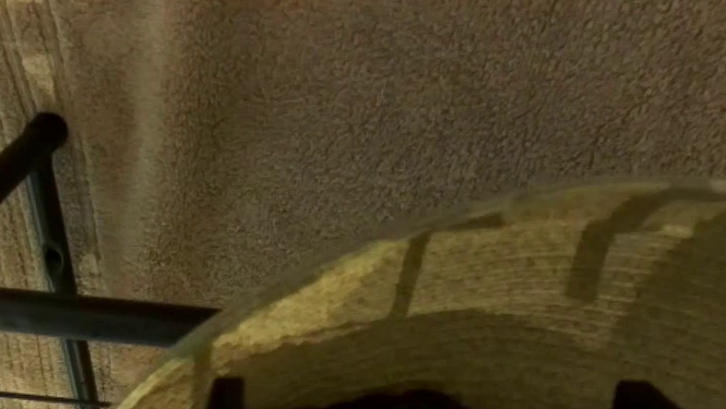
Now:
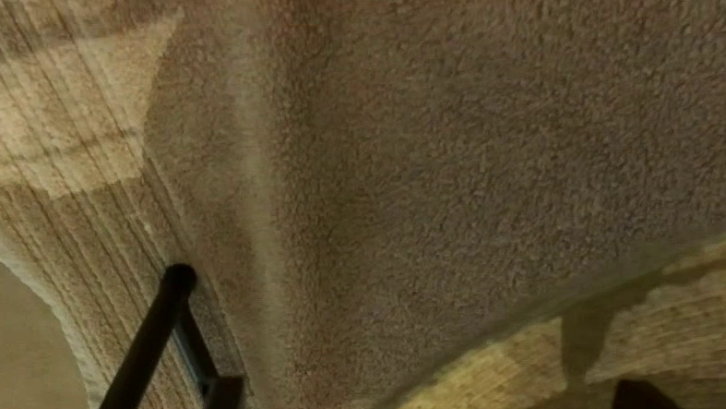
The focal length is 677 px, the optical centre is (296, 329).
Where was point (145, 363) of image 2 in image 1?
out of view
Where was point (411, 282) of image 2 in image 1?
[285, 200]
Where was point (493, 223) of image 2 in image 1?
[375, 162]
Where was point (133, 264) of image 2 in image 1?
[0, 98]
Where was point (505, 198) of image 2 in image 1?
[392, 140]
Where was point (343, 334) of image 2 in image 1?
[206, 235]
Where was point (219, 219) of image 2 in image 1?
[105, 76]
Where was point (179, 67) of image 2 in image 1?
out of view
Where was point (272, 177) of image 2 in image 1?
[171, 47]
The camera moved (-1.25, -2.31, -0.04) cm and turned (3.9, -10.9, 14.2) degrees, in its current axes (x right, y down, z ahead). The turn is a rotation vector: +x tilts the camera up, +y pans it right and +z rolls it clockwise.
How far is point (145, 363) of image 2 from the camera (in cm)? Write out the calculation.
Match in image 1: out of view, so can't triangulate
Depth by eye: about 29.6 cm
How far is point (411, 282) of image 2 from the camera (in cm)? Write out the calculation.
Match in image 1: (285, 200)
Lens distortion: small
With the camera's turn undone = (285, 200) rotated by (-3.9, 10.9, -14.2) degrees = (387, 236)
Disparity in y = 236 - 282 = -46 px
Pixels from centre = 236 - 329 = -93 px
Depth = (focal length * move down - pixels from centre * move ahead) / disparity = (677 * (-2.31) - (-93) * (-0.04)) / (-46) = (-1563.87 - 3.72) / (-46) = -1567.59 / (-46) = 34.1 cm
